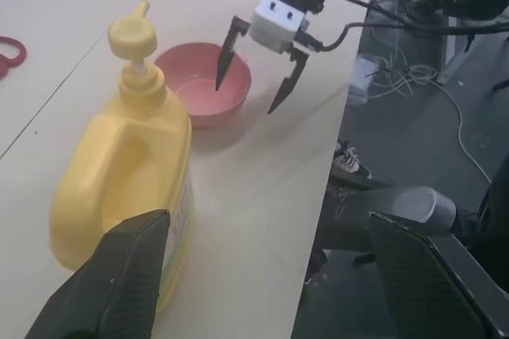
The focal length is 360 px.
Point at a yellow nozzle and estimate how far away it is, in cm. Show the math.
Location: (132, 39)
Edge pixels: (108, 38), (153, 28)
Apparent size = √((153 − 108)² + (38 − 28)²) = 46 px
Physical size ≈ 2.6 cm
Distance from the camera = focal length × physical size / apparent size = 360 × 2.6 / 46 = 20.3 cm
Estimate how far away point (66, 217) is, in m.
0.191
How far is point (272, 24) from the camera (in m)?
0.358
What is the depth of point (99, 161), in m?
0.207
